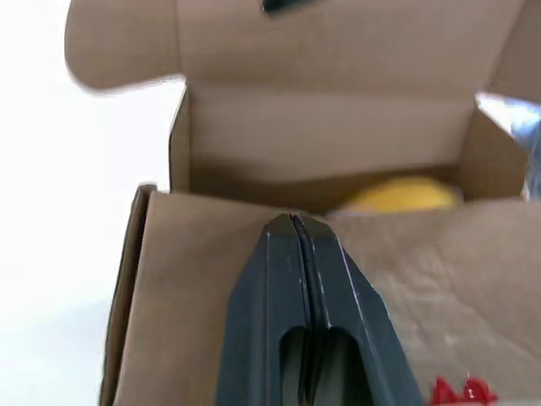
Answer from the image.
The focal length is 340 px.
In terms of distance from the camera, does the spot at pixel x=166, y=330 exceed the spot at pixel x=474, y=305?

no

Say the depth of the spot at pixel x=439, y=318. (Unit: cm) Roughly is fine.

roughly 10 centimetres

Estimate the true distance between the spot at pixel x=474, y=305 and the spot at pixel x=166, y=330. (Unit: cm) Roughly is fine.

roughly 9 centimetres

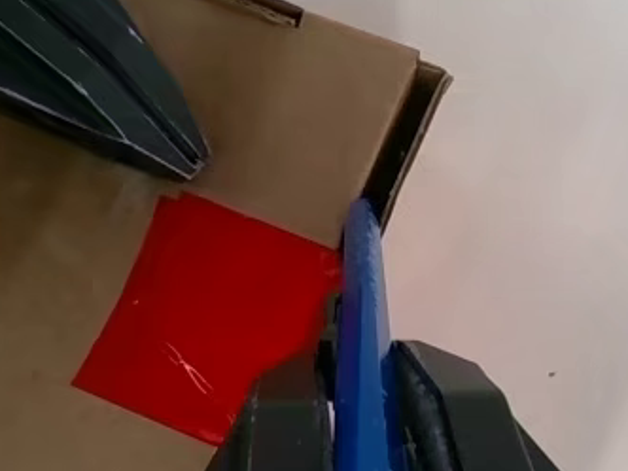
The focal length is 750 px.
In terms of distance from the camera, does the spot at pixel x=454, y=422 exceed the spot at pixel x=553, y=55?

no

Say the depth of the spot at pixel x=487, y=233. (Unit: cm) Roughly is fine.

roughly 21 centimetres

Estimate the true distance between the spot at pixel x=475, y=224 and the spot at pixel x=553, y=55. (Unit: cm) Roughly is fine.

roughly 6 centimetres

